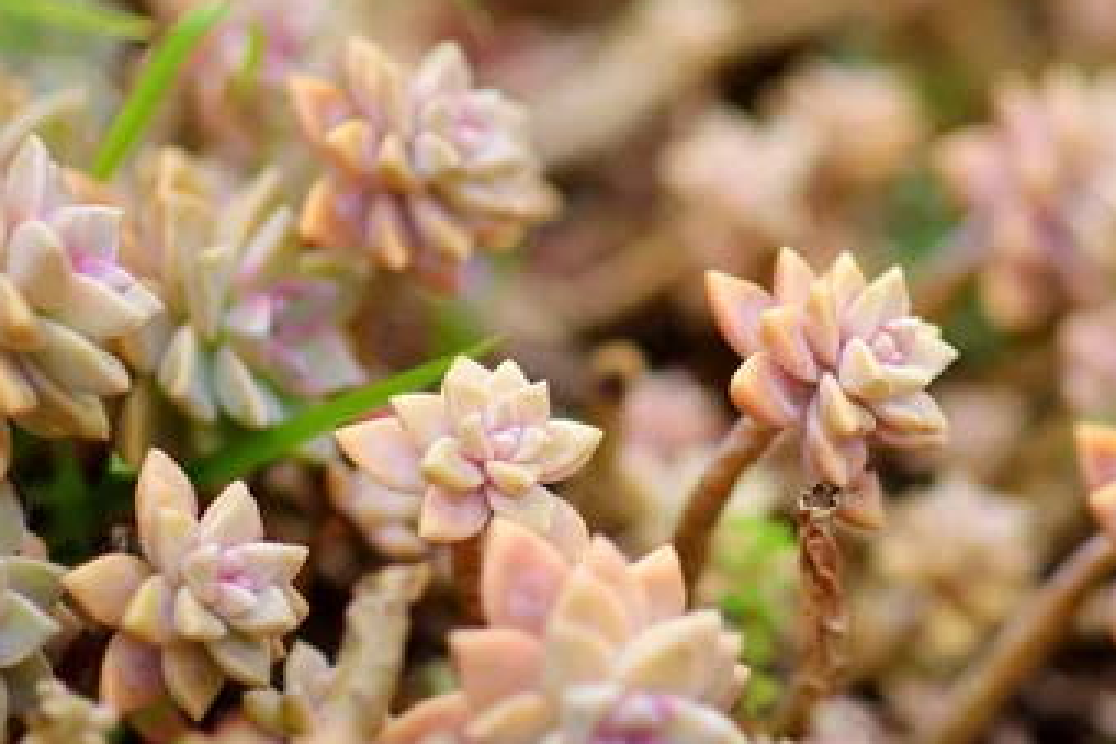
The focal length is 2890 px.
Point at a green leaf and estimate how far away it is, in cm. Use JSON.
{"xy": [320, 419], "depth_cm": 50.4}
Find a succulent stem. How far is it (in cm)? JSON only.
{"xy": [818, 610], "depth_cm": 50.1}
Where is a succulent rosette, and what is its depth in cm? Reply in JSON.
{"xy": [597, 699], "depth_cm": 42.9}
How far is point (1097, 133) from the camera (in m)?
0.60
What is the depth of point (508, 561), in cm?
44.5
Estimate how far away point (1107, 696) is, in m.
0.60
